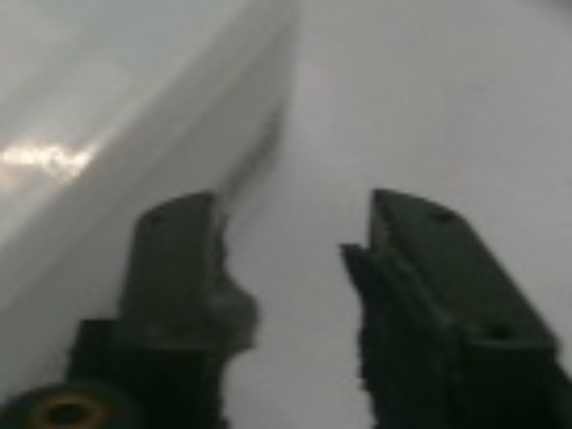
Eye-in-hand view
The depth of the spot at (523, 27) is 190 mm.
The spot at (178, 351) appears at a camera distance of 75 mm.
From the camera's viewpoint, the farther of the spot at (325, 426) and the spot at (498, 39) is the spot at (498, 39).
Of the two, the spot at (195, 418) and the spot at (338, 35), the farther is the spot at (338, 35).
